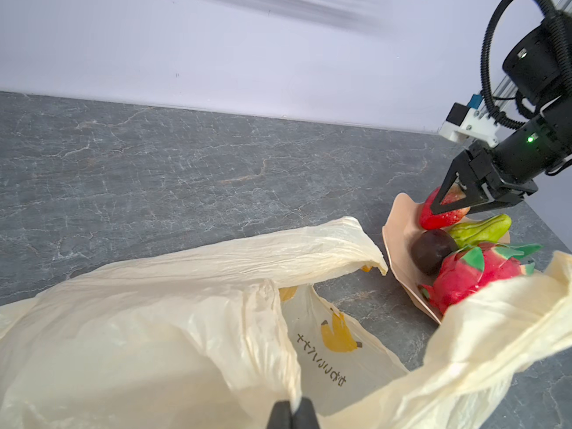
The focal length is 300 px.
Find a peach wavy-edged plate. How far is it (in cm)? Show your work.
Pixel: (401, 231)
Endpoints: (397, 195), (418, 308)
Size in the image = sqrt((418 - 397)**2 + (308 - 195)**2) = 115 px
True size ~ 16.5 cm
Distance from the camera = focal length * true size / size in the image = 300 * 16.5 / 115 = 43.0 cm
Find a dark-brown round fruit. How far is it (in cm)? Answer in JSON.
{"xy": [434, 246], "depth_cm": 42.5}
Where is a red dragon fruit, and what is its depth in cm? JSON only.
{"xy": [483, 264], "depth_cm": 35.4}
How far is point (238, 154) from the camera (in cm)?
52.9
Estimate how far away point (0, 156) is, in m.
0.402
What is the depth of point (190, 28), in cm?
50.7
